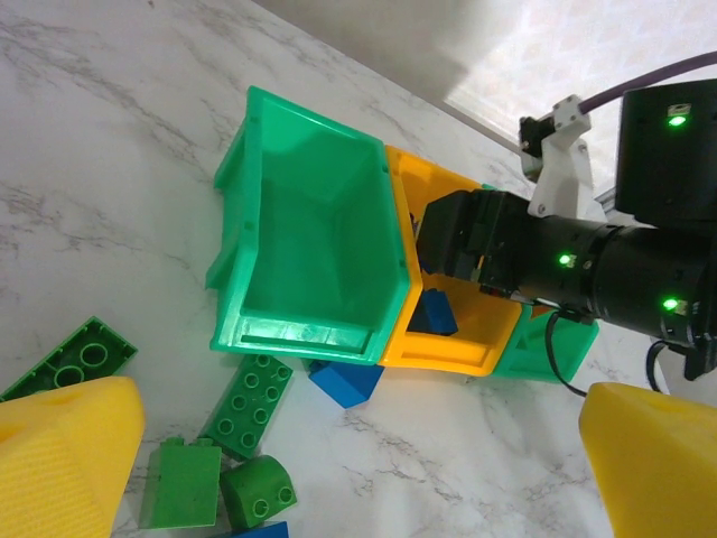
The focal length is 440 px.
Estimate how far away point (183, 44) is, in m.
0.402
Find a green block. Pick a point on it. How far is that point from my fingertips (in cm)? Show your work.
Where the fingertips would meet: pixel (361, 403), depth ≈ 9.5 cm
Green block: pixel (180, 499), depth ≈ 22.0 cm
Forward = object depth - fingertip depth = 22.0 - 9.5 = 12.5 cm
Right of the fingertips ≈ -9.0 cm
Down from the fingertips ≈ 8.8 cm
Total distance = √(forward² + right² + down²) = √(12.5² + (-9.0)² + 8.8²) = 17.7 cm
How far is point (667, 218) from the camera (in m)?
0.200
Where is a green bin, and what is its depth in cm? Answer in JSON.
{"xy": [307, 274], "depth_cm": 36.0}
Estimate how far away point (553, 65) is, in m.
0.599
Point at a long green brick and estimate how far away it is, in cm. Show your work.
Position in the image: (238, 423)
Edges: (224, 450), (271, 357)
Span in pixels = √((271 - 224)² + (450 - 357)²) = 104 px
Actual span ≈ 6.2 cm
Depth = focal length · actual span / span in pixels = 440 · 6.2 / 104 = 26.2 cm
